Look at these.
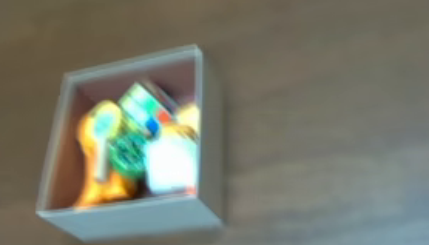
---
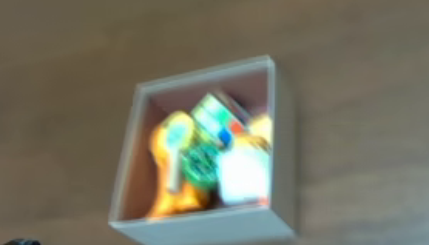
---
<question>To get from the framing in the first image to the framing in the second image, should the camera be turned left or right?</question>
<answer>left</answer>
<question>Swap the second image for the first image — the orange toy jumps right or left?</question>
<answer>left</answer>
